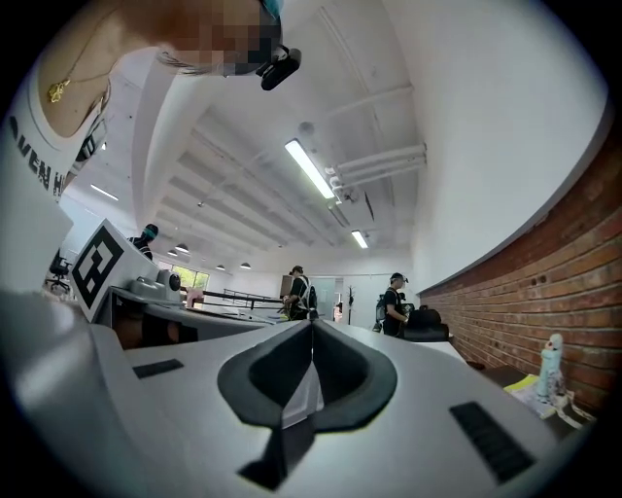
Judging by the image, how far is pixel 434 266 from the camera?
181.3cm

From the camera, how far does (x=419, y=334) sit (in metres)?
1.16

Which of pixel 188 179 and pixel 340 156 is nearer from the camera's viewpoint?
pixel 340 156

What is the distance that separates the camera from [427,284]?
232.4 centimetres

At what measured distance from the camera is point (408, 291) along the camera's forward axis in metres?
4.19

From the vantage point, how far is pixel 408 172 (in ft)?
6.58

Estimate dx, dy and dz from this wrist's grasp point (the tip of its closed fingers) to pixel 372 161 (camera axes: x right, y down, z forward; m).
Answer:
(0.793, -1.212, 1.580)

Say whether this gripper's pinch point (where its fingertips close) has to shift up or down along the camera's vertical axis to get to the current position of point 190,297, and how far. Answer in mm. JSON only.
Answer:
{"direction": "down", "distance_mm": 821}

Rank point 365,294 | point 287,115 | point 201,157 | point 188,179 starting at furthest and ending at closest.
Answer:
point 365,294 > point 188,179 > point 201,157 > point 287,115

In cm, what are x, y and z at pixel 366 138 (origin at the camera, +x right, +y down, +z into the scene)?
(75.6, -156.6, 170.4)

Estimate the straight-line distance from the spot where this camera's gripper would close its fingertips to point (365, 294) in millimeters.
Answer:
5291

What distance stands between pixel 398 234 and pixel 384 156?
3.20m

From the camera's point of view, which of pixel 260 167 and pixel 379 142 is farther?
pixel 260 167

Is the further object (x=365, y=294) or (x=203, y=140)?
(x=365, y=294)

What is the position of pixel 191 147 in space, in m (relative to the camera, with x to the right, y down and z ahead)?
(-2.443, -2.063, 2.077)

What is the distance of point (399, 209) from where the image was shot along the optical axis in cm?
297.6

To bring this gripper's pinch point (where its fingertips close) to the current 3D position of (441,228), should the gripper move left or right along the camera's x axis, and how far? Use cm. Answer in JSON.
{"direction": "right", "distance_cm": 151.2}

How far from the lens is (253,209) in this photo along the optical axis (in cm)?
394.7

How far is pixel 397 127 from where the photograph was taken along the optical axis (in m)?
1.39

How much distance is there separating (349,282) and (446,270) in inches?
158.31

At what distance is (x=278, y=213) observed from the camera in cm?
452.4

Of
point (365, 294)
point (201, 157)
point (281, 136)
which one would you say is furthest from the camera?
point (365, 294)

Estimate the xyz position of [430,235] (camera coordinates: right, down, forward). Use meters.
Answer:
(1.845, -0.218, 1.948)

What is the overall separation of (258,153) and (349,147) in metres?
1.63

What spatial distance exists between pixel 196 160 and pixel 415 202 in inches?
190.05

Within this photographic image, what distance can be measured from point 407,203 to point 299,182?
2.37 meters

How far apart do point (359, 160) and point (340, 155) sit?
1.862ft
